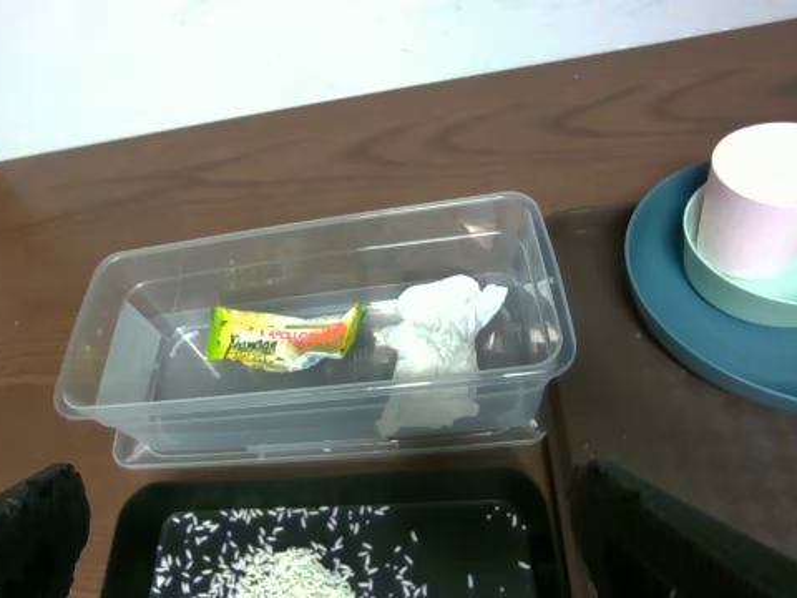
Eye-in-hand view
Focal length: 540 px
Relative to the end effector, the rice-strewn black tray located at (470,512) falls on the right.
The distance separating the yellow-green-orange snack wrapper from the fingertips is 33.0 cm.
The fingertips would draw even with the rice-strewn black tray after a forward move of 17.7 cm.
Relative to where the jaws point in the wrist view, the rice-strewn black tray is 19.9 cm down.
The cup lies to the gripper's right.
